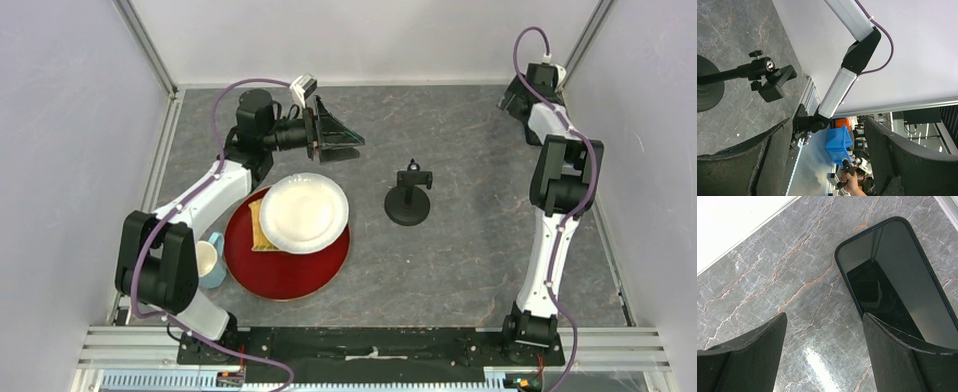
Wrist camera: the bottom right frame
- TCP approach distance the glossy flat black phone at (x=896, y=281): 2.4 cm.
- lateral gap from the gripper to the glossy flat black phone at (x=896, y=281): 6.8 cm to the right.
